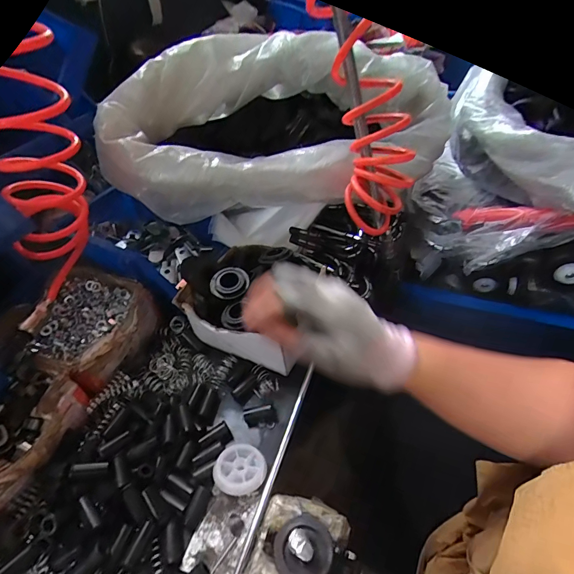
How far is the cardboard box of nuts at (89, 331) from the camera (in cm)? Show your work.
Endpoints: (140, 283), (77, 384)
Physical span ≈ 15.2 cm
Span in the image = √((140 − 77)² + (384 − 283)²) = 119 px
Focal length ≈ 360 px
Distance from the camera = focal length × physical span ÷ span in the image = 360 × 15.2 ÷ 119 = 46.0 cm
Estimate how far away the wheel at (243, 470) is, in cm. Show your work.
Endpoints: (212, 470), (267, 470)
Physical span ≈ 5.3 cm
Span in the image = 267 − 212 = 55 px
Distance from the camera = focal length × physical span ÷ span in the image = 360 × 5.3 ÷ 55 = 34.7 cm
